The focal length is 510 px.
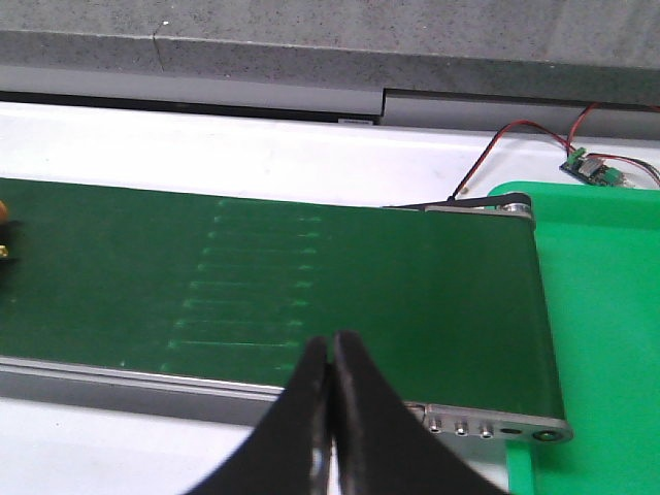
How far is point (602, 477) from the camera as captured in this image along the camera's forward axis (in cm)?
31.7

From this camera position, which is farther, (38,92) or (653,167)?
(38,92)

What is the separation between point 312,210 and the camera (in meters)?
0.381

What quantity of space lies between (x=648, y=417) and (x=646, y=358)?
4.5cm

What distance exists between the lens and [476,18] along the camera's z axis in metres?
0.512

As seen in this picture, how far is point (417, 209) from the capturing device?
1.248 ft

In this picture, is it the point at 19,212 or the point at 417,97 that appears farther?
the point at 417,97

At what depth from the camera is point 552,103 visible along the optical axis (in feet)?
1.674

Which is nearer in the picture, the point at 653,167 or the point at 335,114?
the point at 653,167

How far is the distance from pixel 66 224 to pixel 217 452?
0.643ft

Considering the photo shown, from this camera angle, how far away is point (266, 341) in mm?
314

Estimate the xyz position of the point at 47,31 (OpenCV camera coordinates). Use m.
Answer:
(-0.273, -0.200, 0.502)

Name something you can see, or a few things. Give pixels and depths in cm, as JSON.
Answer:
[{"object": "small circuit board", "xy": [595, 171], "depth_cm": 49.0}, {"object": "bright green tray", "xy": [603, 330], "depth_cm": 38.3}]

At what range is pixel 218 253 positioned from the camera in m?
0.358

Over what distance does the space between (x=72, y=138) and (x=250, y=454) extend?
554 millimetres

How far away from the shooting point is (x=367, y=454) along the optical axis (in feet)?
0.224

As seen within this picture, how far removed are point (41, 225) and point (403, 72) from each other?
1.103 feet

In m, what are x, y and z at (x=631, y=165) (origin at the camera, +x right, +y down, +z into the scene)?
(0.300, -0.069, 0.504)
